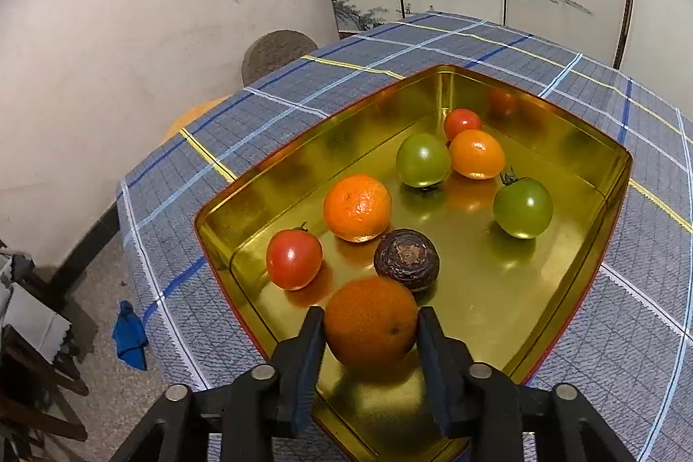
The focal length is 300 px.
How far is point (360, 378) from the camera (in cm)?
14.0
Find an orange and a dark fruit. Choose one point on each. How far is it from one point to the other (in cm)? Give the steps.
Orange: at (370, 322), depth ≈ 10.7 cm
Dark fruit: at (407, 259), depth ≈ 15.1 cm
Gap across the image ≈ 2.8 cm
Depth gap = 15.1 - 10.7 = 4.4 cm
Straight-line distance = √(gap across the image² + depth gap²) = √(2.8² + 4.4²) = 5.2 cm
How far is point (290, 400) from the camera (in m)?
0.070
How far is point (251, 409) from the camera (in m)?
0.062
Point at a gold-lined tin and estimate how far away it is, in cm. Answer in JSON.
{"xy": [609, 182], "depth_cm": 16.6}
